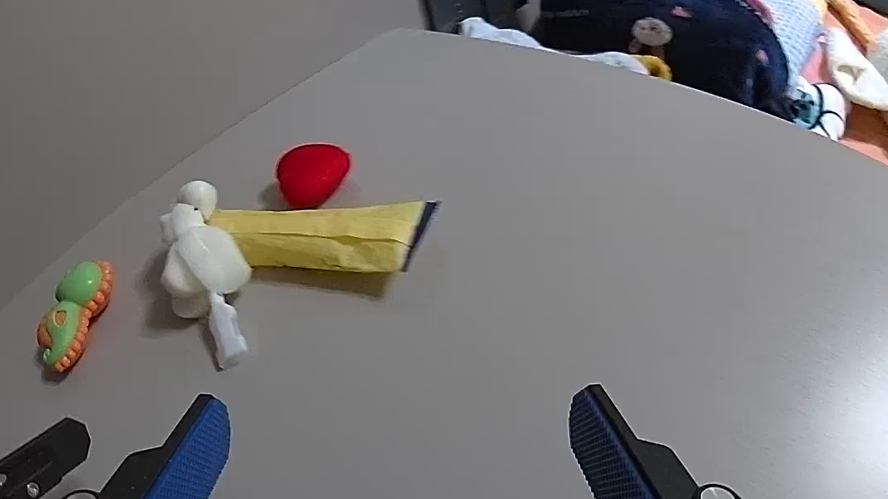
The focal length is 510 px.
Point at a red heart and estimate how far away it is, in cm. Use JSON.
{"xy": [312, 170], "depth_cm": 29.3}
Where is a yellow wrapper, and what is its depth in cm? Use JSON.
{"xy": [363, 238], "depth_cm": 24.3}
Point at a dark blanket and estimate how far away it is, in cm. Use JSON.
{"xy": [598, 1], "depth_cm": 48.4}
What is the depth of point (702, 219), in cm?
22.4
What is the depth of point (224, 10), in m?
0.36
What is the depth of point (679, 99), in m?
0.30
